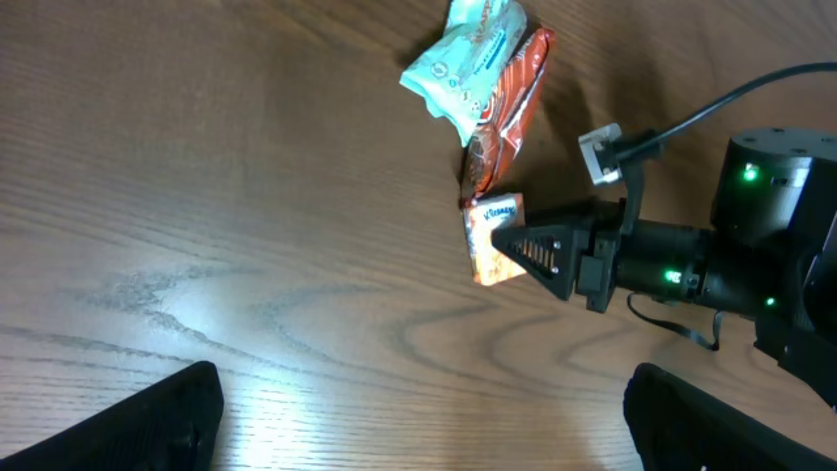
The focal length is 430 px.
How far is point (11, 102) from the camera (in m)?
0.270
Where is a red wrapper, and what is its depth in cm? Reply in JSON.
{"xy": [495, 144], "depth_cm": 36.3}
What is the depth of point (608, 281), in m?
0.310
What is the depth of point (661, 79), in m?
0.455
